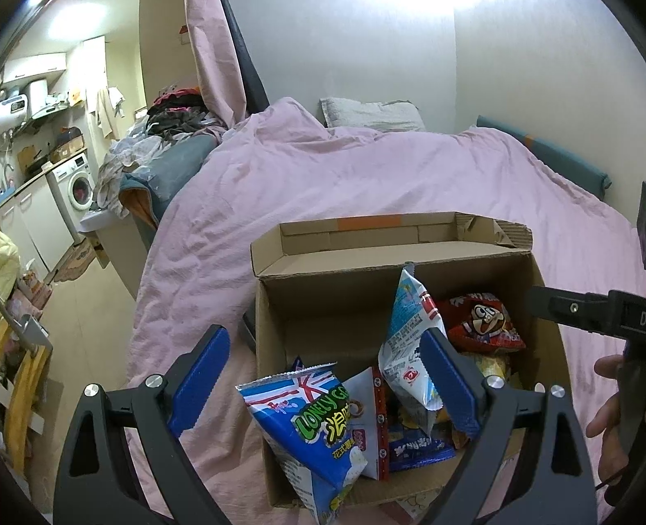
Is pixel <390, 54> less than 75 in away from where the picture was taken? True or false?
true
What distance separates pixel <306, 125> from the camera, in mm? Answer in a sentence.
Pixel <306, 125> appears at a camera distance of 839 mm.
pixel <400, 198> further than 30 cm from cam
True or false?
true
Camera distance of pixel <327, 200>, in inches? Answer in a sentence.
From the viewpoint of this photo, pixel <327, 200> is 22.6 in away.
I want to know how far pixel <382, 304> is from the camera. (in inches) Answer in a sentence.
The distance between the lens and pixel <382, 304> is 10.4 in.
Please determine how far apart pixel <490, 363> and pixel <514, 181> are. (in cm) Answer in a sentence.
Between pixel <490, 363> and pixel <514, 181>, the distance is 77.0 cm.
